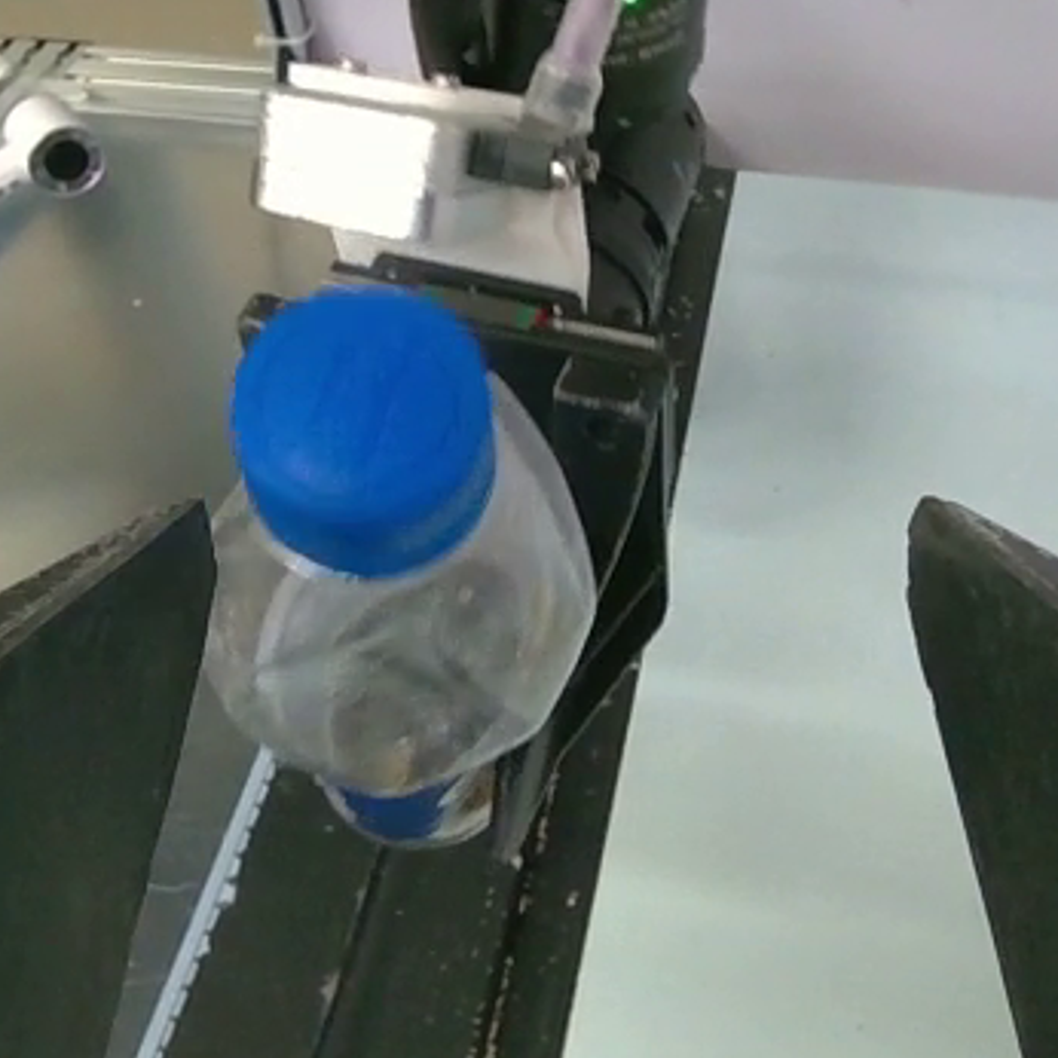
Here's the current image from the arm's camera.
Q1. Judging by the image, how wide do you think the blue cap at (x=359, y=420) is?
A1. 2.9 centimetres

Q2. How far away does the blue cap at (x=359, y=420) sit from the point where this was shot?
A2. 13.4 centimetres

